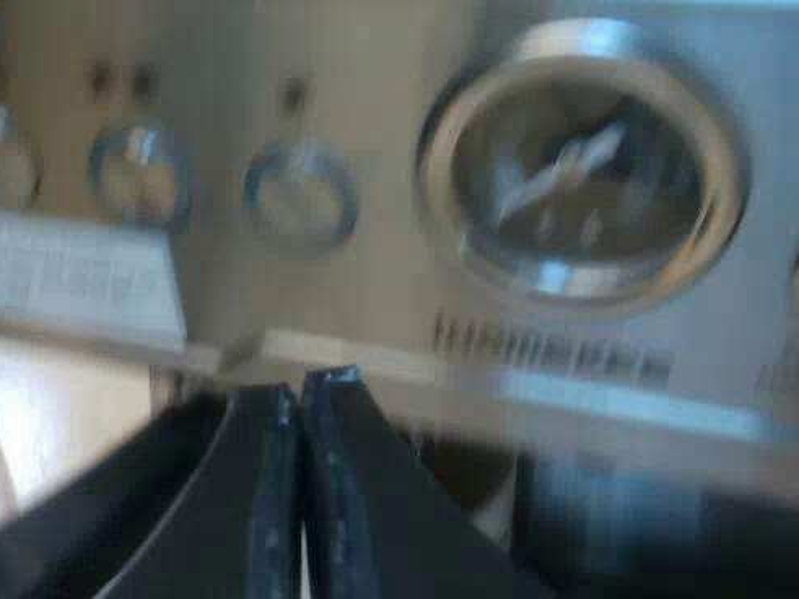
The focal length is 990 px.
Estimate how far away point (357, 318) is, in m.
0.18
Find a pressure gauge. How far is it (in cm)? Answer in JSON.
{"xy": [583, 174], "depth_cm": 15.4}
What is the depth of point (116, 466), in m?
0.23
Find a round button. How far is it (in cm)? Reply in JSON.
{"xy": [301, 196], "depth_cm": 17.1}
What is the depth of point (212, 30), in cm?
15.9
